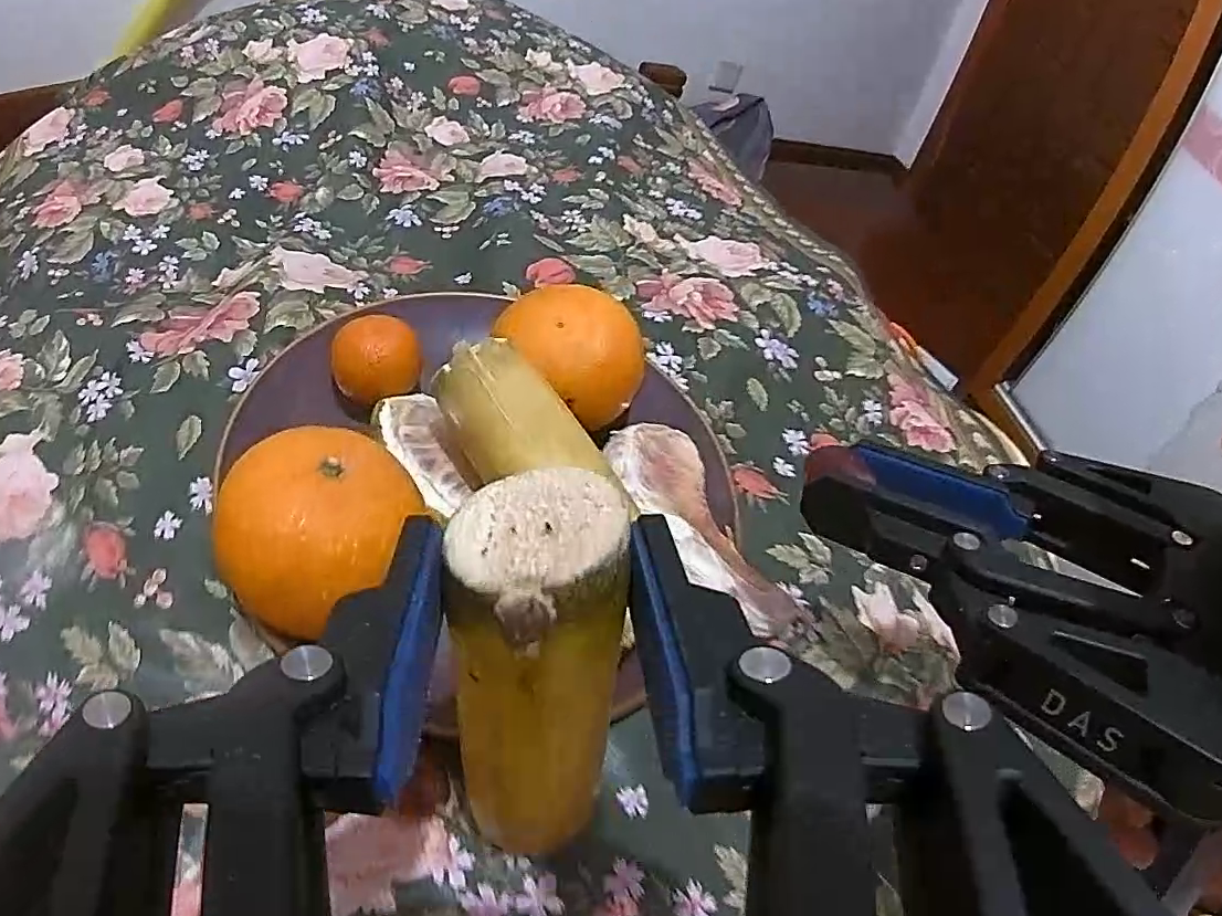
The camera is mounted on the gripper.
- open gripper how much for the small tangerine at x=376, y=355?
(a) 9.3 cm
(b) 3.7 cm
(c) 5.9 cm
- (b)
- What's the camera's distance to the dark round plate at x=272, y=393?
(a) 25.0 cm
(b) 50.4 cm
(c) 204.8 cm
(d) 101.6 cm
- (a)
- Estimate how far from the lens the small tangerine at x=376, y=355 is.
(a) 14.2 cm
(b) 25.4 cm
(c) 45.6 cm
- (b)
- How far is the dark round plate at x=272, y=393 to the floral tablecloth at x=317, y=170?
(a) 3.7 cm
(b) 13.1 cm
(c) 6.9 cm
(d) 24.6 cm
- (d)
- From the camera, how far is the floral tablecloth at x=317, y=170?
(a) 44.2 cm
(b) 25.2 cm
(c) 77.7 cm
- (a)
